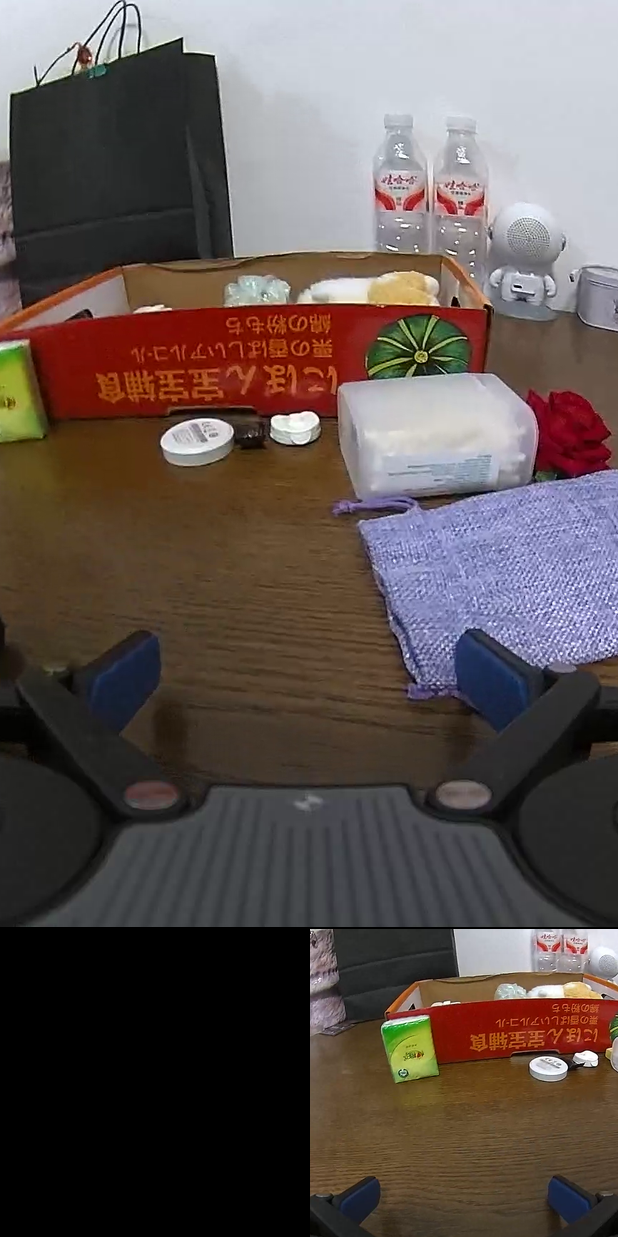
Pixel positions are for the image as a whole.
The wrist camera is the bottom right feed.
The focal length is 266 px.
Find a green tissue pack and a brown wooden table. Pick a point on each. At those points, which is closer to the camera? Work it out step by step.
Green tissue pack: at (410, 1052), depth: about 25.4 cm
Brown wooden table: at (467, 1131), depth: about 20.4 cm
Depths: 20.4 < 25.4
Closer to the camera: brown wooden table
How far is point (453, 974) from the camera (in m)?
0.460
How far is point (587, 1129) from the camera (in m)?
0.190
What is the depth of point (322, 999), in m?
0.490
